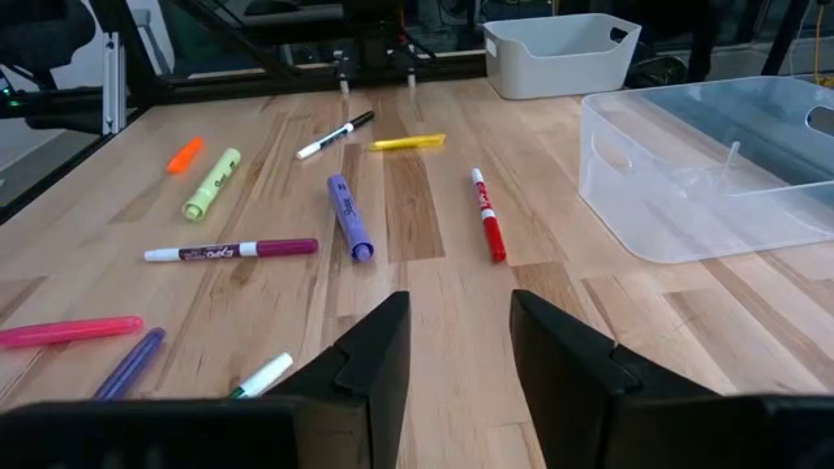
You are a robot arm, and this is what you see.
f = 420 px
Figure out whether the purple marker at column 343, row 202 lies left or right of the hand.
left
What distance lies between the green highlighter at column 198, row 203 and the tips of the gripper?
349 millimeters
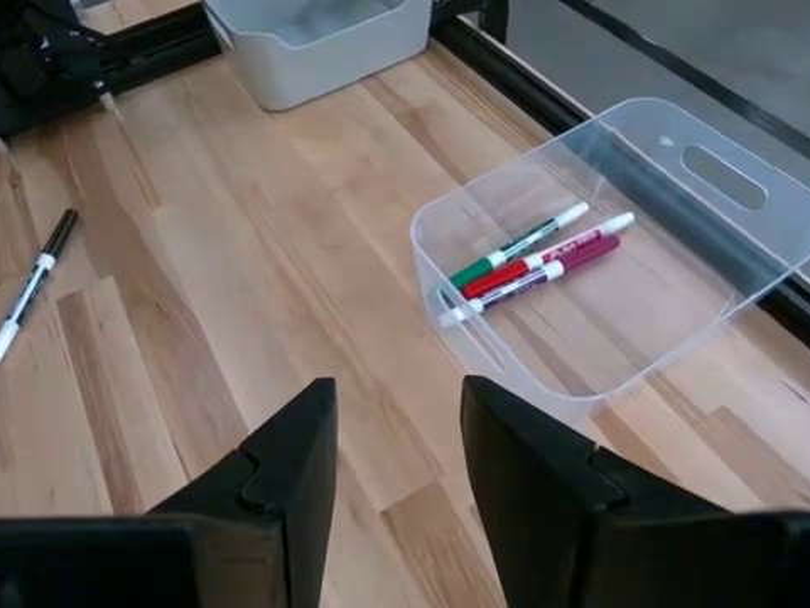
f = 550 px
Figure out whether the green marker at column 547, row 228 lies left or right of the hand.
right
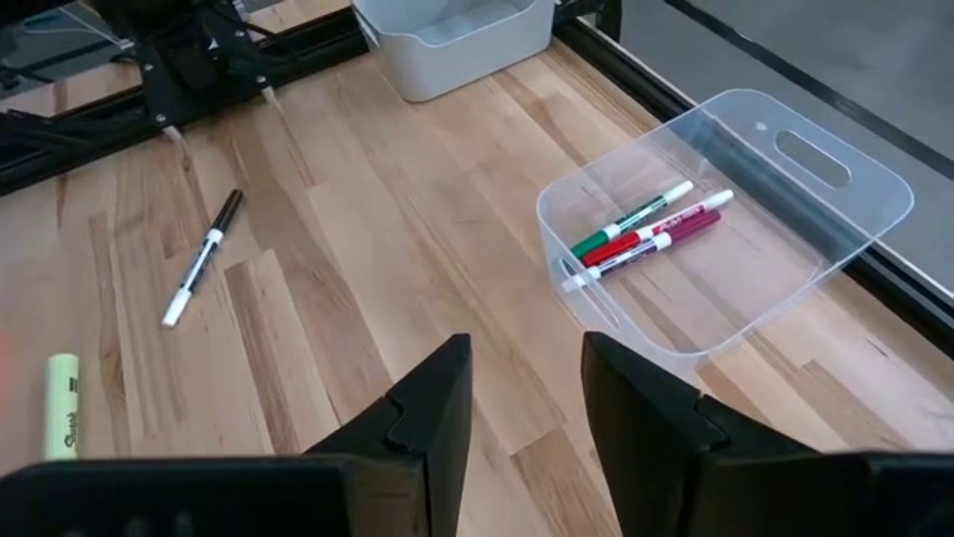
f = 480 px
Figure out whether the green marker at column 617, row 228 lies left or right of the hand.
right
